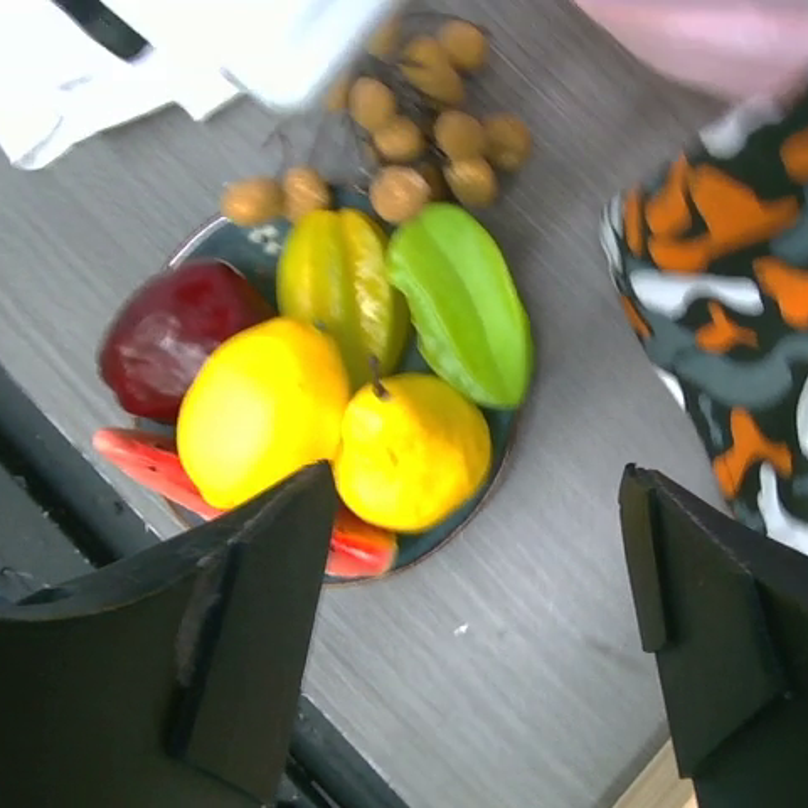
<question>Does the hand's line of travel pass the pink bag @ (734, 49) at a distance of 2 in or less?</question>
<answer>no</answer>
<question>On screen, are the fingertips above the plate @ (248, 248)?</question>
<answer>No.</answer>
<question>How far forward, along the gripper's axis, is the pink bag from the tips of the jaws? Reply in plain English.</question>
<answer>The approach-axis offset between the TCP and the pink bag is 6.5 in.</answer>
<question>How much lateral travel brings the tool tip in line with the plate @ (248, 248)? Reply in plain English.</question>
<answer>Laterally, the plate lies away from the gripper tips by 5.1 in to the left.</answer>
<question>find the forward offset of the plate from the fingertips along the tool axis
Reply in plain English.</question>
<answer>The forward distance from the fingertips along the gripper's axis to the plate is 8.2 in.</answer>
